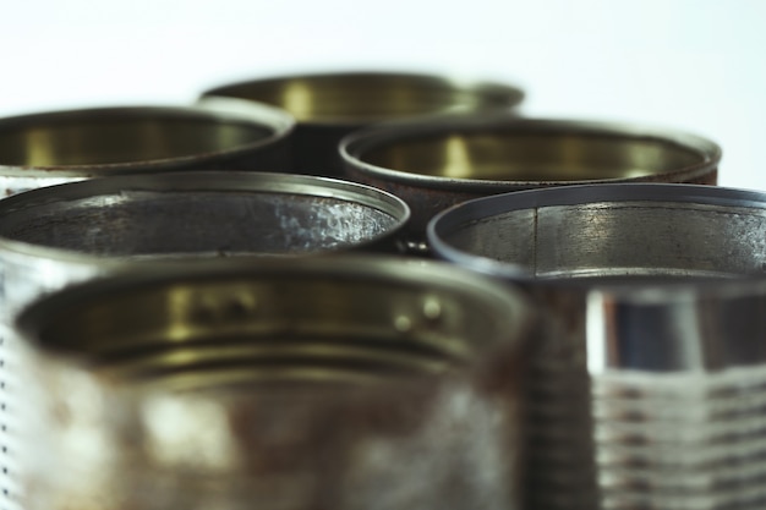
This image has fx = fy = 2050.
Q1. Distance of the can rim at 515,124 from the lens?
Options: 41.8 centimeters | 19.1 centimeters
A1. 41.8 centimeters

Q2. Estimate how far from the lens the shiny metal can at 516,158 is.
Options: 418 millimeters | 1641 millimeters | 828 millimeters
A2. 418 millimeters

